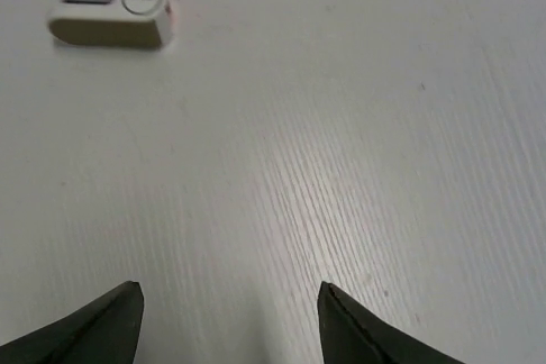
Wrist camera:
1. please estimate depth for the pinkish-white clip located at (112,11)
0.223 m
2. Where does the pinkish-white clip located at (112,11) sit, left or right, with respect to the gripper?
Left
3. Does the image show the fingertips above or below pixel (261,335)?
Above
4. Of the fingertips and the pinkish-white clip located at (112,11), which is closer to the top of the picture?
The pinkish-white clip located at (112,11)
